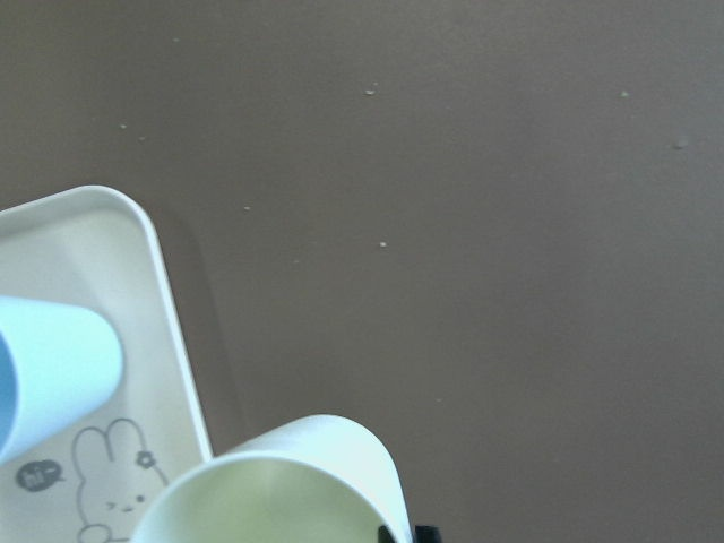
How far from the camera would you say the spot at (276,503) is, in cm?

21.4 centimetres

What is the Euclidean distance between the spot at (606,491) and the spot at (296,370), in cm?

15.9 centimetres

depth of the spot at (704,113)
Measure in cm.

24.4 centimetres

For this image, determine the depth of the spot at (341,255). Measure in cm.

26.5 centimetres

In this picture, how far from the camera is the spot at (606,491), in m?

0.246 metres

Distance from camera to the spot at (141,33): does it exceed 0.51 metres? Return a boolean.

false

